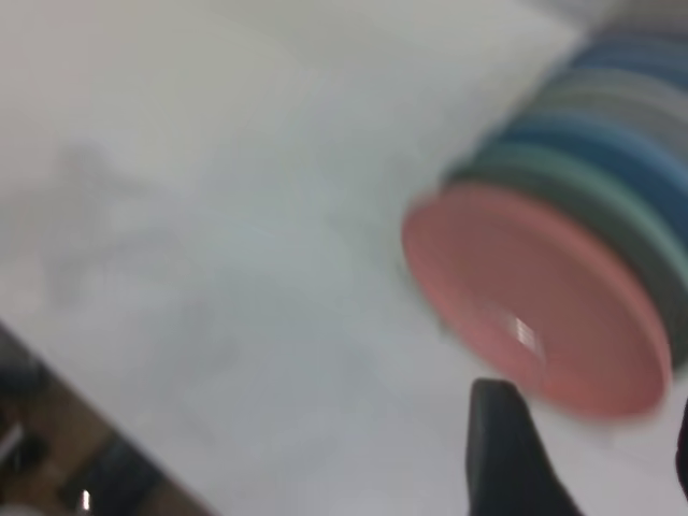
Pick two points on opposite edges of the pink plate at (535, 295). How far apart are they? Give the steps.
Physical size ≈ 19.4 cm
Edge pixels: (419, 206), (664, 393)
Apparent size = √((664 - 419)² + (393 - 206)²) = 308 px
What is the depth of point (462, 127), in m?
0.607
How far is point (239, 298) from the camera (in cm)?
54.4
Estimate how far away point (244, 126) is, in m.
0.621
